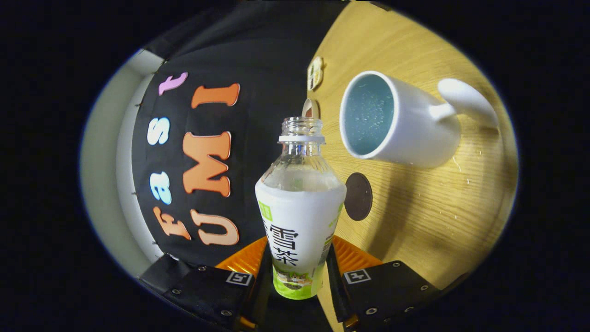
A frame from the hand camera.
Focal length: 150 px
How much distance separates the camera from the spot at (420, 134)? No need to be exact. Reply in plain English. In camera coordinates, the spot at (420, 134) has a depth of 0.06 m.
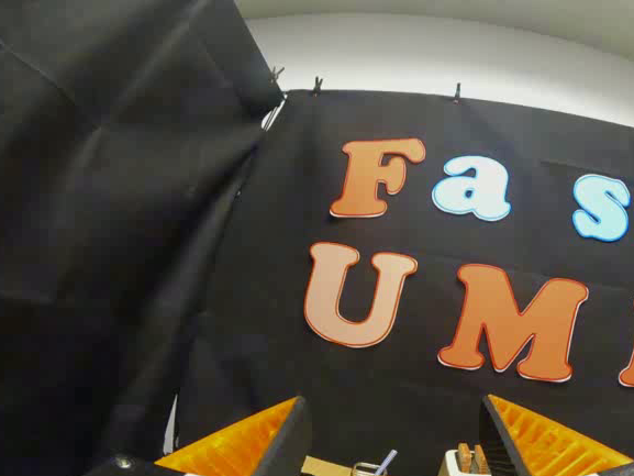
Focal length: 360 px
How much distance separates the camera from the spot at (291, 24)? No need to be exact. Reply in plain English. In camera coordinates, the spot at (291, 24) has a depth of 2.46 m.
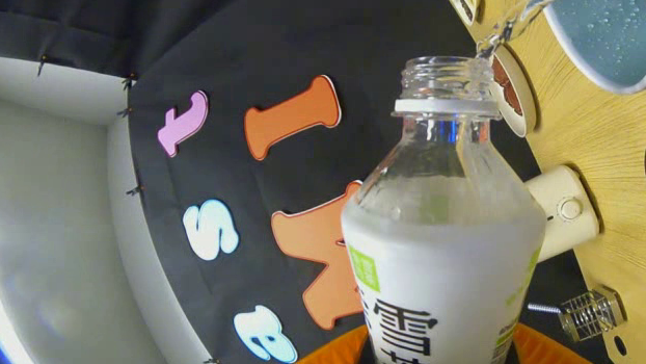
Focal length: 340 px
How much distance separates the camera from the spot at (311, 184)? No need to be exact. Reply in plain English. In camera coordinates, the spot at (311, 184) has a depth of 0.85 m.
